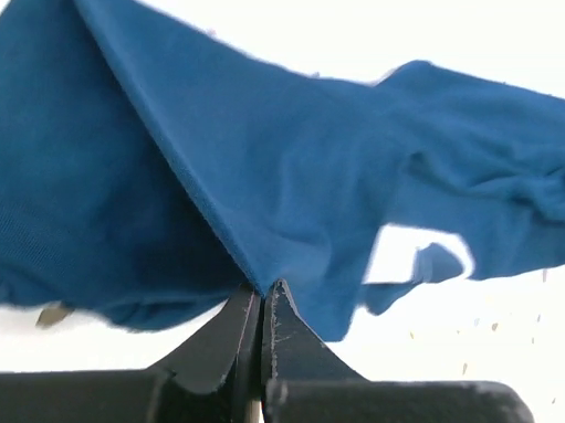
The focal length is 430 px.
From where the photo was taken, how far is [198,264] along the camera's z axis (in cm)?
22.2

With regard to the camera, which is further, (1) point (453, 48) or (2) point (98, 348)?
(1) point (453, 48)

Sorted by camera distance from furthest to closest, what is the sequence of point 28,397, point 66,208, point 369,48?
point 369,48 → point 66,208 → point 28,397

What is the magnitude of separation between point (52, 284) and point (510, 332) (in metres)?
0.414

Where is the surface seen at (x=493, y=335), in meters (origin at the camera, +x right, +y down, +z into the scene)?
(0.201, 0.118, 0.403)

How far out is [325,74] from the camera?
0.934 feet

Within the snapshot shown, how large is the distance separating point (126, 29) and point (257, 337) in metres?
0.172

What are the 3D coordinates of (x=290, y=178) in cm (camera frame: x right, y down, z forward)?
(0.4, -1.9, 24.2)

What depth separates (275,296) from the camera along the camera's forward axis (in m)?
0.120

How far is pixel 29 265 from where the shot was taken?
0.165 meters

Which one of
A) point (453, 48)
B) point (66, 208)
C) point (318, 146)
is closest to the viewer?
point (66, 208)

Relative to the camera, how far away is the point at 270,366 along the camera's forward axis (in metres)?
0.077

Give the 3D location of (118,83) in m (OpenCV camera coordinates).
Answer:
(-0.076, -0.059, 0.200)

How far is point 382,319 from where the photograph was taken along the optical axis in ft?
1.032

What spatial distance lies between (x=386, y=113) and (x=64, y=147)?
19.1cm

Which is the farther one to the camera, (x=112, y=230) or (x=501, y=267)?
(x=501, y=267)

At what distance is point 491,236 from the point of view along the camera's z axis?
375mm

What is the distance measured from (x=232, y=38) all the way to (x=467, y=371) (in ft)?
1.101

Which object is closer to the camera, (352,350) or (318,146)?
(318,146)

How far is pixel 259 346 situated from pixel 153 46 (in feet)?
0.565

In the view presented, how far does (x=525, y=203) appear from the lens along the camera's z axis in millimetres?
396

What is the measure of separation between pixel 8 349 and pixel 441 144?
28.8 cm

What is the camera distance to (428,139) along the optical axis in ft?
0.997
